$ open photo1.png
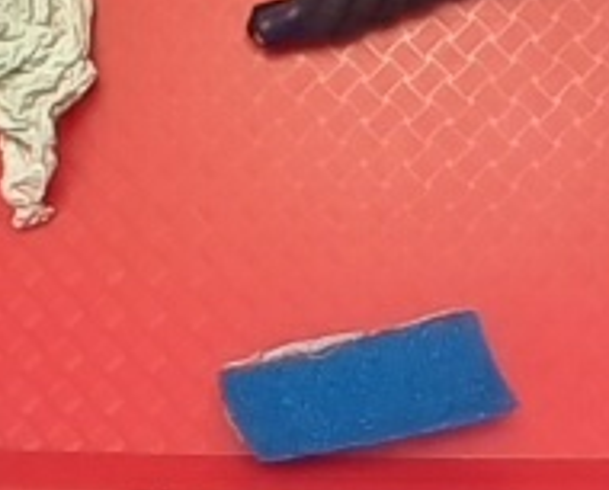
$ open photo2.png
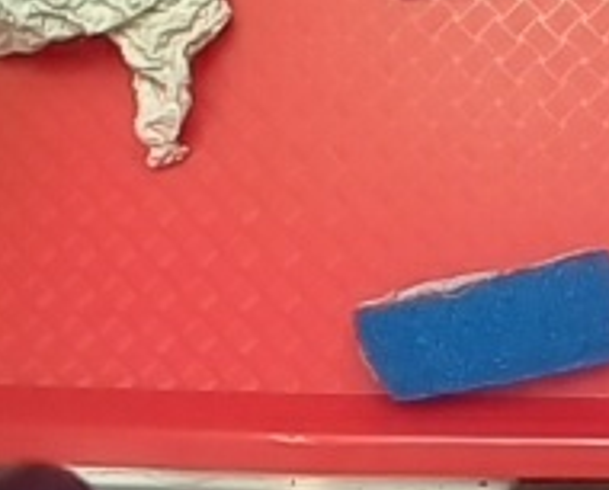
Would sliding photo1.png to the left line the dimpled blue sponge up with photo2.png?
no
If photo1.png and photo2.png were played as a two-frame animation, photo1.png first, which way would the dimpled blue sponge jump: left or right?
right
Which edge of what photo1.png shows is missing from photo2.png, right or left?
right
